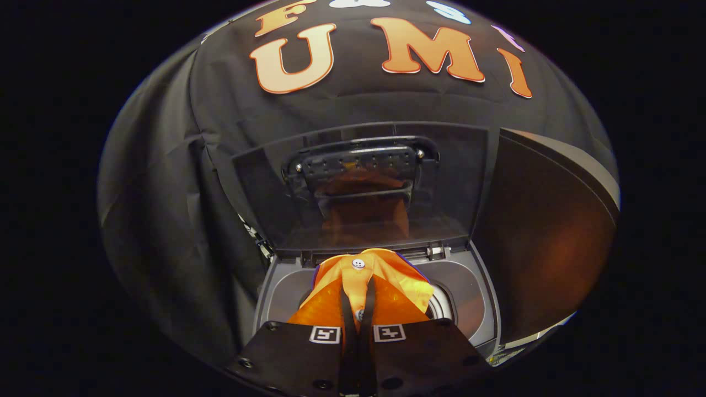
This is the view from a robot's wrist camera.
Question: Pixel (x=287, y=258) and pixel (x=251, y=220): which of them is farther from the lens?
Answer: pixel (x=251, y=220)

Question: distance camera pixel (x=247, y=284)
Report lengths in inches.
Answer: around 29.8 inches

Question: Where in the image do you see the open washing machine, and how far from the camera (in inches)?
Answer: (x=480, y=292), 7.8 inches

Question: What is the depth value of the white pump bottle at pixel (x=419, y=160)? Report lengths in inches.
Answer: I'd need a view that shows the white pump bottle, and this one doesn't.

